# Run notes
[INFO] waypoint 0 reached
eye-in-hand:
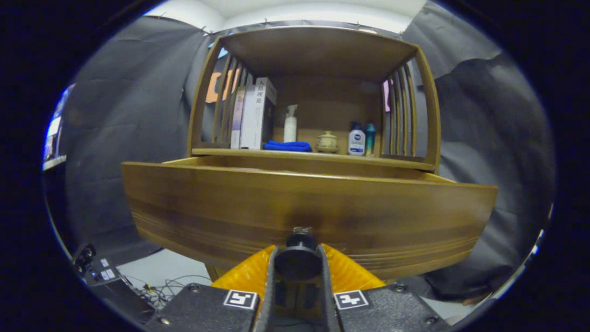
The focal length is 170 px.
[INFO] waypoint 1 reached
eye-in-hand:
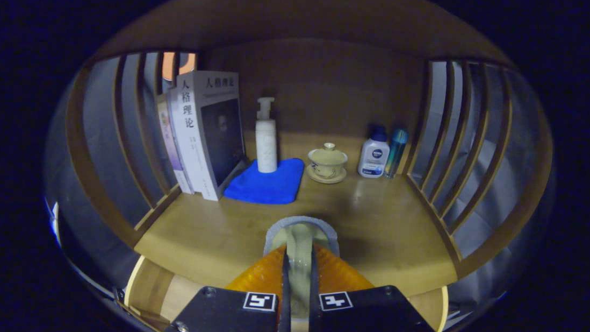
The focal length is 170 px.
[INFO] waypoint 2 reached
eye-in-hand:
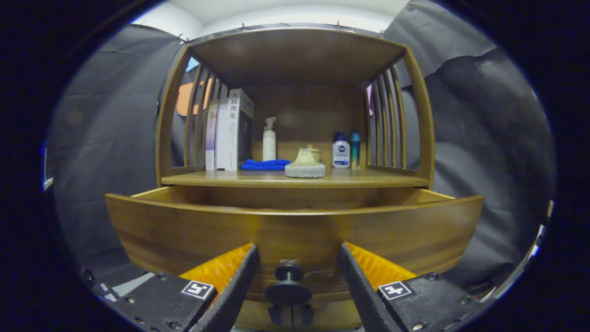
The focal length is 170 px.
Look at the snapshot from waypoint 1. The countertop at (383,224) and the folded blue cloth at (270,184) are 22.4 centimeters apart.
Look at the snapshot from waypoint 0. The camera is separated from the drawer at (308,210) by 13.6 centimeters.
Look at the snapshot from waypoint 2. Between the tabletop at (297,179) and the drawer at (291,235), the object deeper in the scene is the tabletop.
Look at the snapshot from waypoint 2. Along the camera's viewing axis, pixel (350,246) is 12.6 centimeters out.
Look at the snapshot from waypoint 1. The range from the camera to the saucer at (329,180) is 34.9 centimeters.
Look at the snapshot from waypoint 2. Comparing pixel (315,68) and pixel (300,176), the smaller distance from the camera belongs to pixel (300,176).
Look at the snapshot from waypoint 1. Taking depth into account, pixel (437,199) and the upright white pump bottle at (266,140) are 37.8 centimeters apart.
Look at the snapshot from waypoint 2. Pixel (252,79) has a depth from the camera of 54.0 centimeters.
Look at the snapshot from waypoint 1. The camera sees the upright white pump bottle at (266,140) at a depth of 35.6 centimeters.
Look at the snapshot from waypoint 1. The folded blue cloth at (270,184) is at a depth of 32.9 centimeters.
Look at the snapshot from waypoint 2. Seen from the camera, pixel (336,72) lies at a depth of 47.8 centimeters.
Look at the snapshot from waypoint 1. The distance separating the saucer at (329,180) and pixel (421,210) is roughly 21.1 centimeters.
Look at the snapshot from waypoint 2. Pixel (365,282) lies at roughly 7.2 centimeters from the camera.
